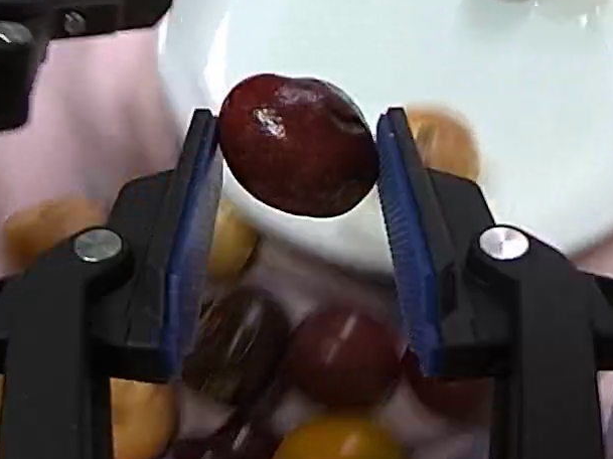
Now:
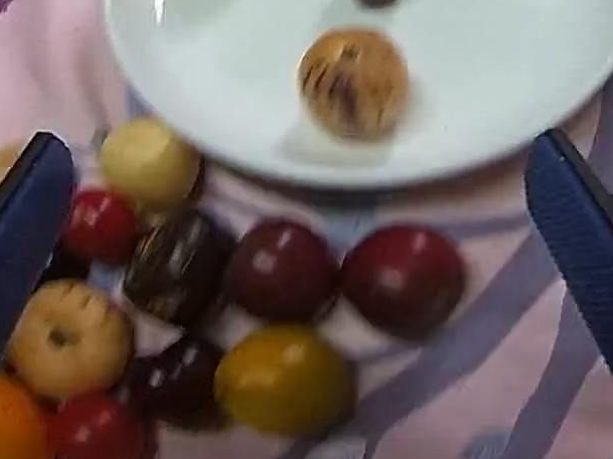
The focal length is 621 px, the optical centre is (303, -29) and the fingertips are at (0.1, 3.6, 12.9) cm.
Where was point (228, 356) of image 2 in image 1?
[288, 440]
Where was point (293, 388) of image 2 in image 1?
out of view
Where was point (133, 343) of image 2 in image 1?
[177, 424]
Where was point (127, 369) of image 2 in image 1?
[169, 449]
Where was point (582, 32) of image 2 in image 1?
out of view
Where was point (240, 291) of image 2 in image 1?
[301, 375]
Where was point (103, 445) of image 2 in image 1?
out of view
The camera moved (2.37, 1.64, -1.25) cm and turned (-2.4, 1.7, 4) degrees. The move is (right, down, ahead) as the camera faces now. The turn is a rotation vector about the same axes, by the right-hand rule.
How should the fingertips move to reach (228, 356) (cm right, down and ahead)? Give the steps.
Match in image 1: (288, 440)
Lens distortion: too large to triangulate
Depth ≈ 16.3 cm
Right of the camera ≈ -2.3 cm
Down from the camera ≈ 11.8 cm
Offset = (right, down, depth) − fingertips = (-2.3, 11.8, 16.3) − (0.1, 3.6, 12.9) = (-2.4, 8.2, 3.4) cm
Between the fingers? no
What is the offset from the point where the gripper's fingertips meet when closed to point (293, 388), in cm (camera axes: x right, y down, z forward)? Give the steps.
Match in image 1: out of view, so can't triangulate
Depth ≈ 15.1 cm
Right of the camera ≈ -0.3 cm
Down from the camera ≈ 12.1 cm
Offset = (right, down, depth) − fingertips = (-0.3, 12.1, 15.1) − (0.1, 3.6, 12.9) = (-0.4, 8.5, 2.2) cm
Between the fingers? no
